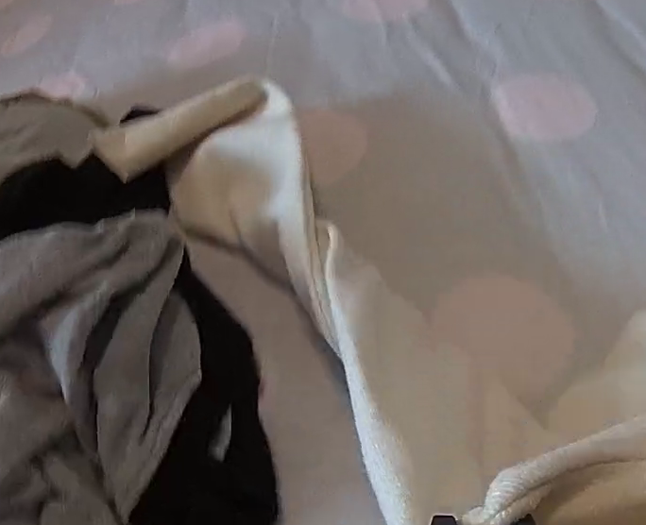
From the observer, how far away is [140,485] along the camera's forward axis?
0.963 ft

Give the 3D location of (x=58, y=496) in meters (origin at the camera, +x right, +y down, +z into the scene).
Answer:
(-0.125, 0.099, 0.293)

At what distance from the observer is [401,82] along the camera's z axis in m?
0.492

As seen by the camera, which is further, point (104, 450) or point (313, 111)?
point (313, 111)

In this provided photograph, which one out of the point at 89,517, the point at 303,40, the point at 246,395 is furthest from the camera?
the point at 303,40

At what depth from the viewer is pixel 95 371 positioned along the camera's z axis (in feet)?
1.002

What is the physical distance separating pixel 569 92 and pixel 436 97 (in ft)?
0.296

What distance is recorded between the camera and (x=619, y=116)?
42.4cm

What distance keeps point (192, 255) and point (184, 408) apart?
0.136 metres

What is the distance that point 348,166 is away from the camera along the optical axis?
0.449 meters

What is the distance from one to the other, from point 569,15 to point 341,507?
16.20 inches

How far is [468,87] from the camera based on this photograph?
47.4cm

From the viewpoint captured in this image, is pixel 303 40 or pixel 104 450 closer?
pixel 104 450

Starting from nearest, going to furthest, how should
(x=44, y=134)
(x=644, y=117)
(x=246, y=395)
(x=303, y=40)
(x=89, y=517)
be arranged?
1. (x=89, y=517)
2. (x=246, y=395)
3. (x=644, y=117)
4. (x=44, y=134)
5. (x=303, y=40)

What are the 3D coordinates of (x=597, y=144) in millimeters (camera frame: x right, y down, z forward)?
(167, -77, 412)

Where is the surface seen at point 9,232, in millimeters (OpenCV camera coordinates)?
(-168, -20, 350)

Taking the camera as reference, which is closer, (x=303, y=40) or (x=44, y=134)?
(x=44, y=134)

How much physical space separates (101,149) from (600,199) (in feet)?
1.055

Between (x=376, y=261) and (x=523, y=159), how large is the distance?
0.114m

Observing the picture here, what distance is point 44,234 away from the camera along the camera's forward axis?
1.076ft

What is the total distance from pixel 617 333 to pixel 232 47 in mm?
402

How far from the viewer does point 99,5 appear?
0.726m

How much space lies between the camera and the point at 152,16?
0.664m
